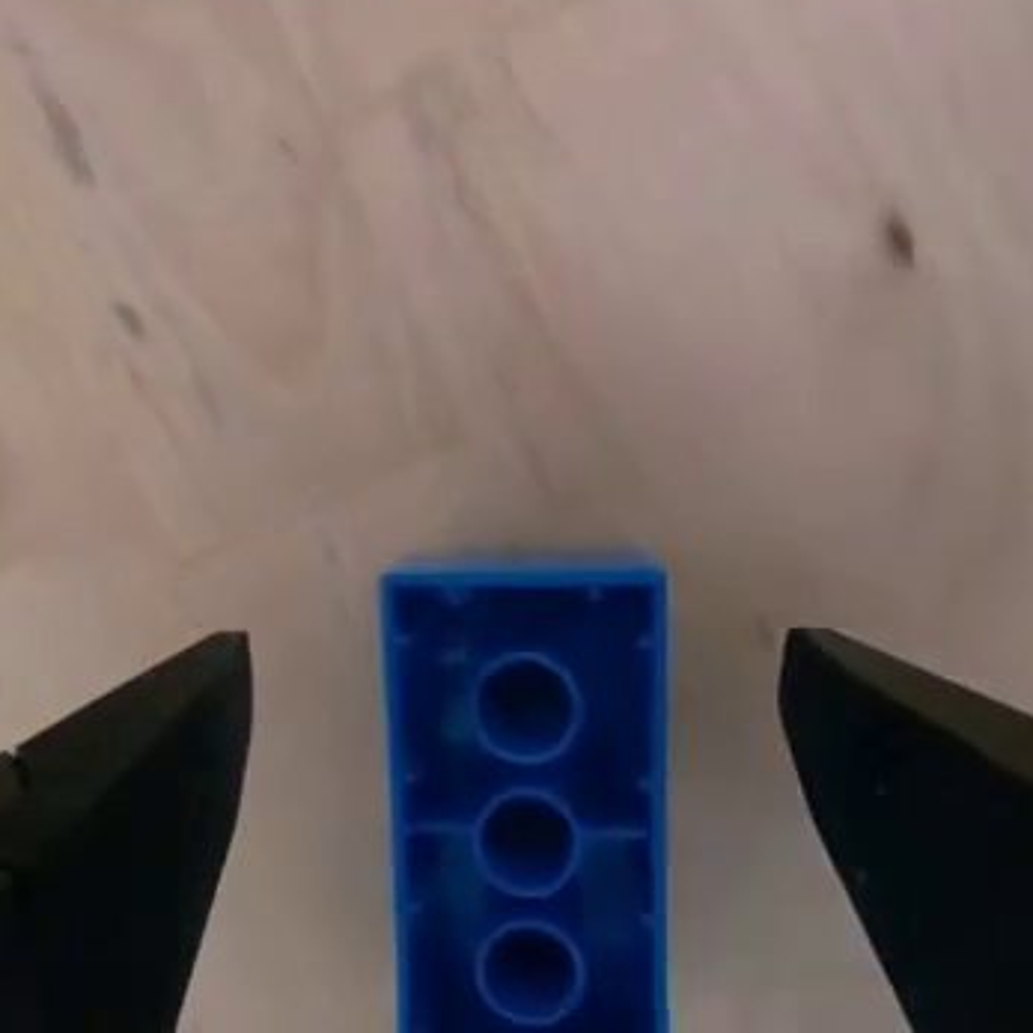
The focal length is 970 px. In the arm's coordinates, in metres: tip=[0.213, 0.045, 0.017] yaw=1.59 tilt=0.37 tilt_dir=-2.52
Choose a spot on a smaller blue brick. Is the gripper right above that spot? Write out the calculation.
Smaller blue brick: pixel (525, 641)
Where the gripper would land: (516, 663)
Offset right in the image ≈ 0.001 m
Offset up in the image ≈ 0.003 m
Image right, in the arm's axes = (cos(yaw), sin(yaw)) = (cos(1.59), sin(1.59)) = (-0.019, 1.000)
Image up, in the arm's axes = (-sin(yaw), cos(yaw)) = (-1.000, -0.019)
Move = offset right × image right + offset up × image up = 0.001 × (-0.019, 1.000) + 0.003 × (-1.000, -0.019) = (-0.003, 0.001) m
Goal = tip + move = (0.213, 0.045) + (-0.003, 0.001) = (0.210, 0.046) m
Distance to move = √((-0.003)² + 0.001²) = 0.003 m
Lined up (within 0.02 m)? 0.003 < 0.02, so yes
